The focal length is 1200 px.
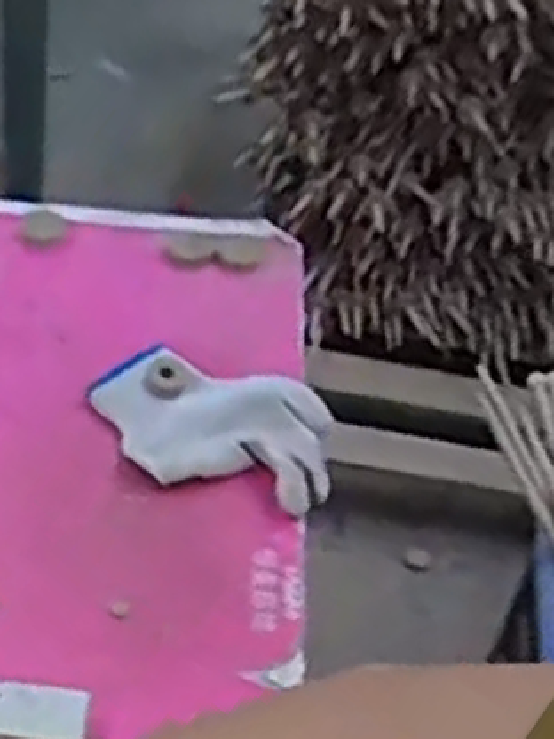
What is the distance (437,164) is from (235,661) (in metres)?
1.224

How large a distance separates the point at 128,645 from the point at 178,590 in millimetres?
46

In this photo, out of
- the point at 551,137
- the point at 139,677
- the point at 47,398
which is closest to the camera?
the point at 139,677

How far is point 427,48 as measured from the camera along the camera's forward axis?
1581mm

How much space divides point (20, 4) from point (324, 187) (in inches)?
27.32

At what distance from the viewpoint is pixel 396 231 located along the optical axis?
1.686m

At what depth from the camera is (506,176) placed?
1683mm

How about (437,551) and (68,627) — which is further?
(437,551)

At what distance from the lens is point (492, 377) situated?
177.4 cm

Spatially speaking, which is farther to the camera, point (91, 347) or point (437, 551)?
point (437, 551)

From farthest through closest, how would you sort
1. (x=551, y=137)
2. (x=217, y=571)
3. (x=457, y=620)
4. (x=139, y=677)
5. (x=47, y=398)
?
(x=551, y=137) > (x=457, y=620) > (x=47, y=398) > (x=217, y=571) > (x=139, y=677)

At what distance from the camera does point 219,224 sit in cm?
87.7

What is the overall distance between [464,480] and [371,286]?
1.151 ft

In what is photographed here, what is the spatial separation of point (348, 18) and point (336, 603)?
2.351ft

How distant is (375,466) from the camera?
5.052 ft

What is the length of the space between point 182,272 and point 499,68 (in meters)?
0.882

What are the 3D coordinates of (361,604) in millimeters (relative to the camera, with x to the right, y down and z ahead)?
(108, 298, 1511)

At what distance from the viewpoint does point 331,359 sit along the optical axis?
169.2 centimetres

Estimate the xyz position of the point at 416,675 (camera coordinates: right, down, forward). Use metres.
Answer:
(0.035, 0.076, 0.293)

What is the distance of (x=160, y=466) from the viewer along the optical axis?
0.678 meters

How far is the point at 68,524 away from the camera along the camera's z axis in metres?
0.650

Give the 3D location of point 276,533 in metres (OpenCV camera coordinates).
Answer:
(0.000, 0.092, 0.668)

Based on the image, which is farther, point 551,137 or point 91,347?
point 551,137
